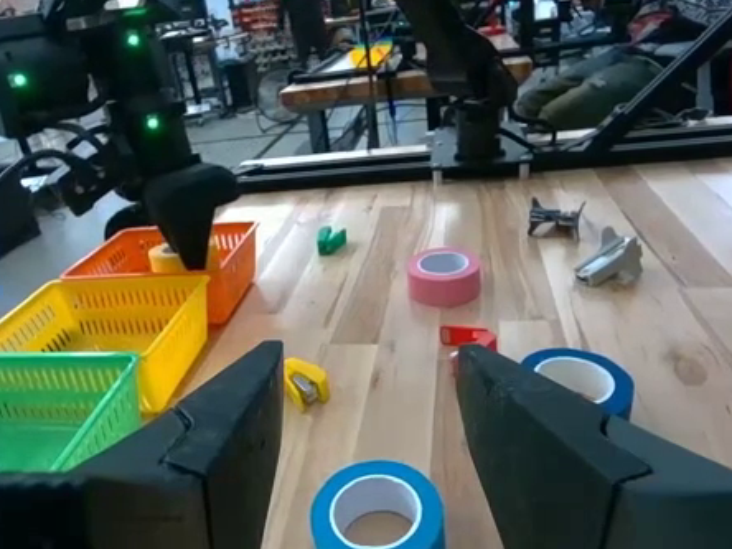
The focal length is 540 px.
Would the part of the green basket at [2, 412] be in the half of this photo touching the neighbouring image if the neighbour went on the left? yes
As the wrist camera sees it, which direction, right or left, takes the gripper away from contact with the pink roll at [442, 267]? left
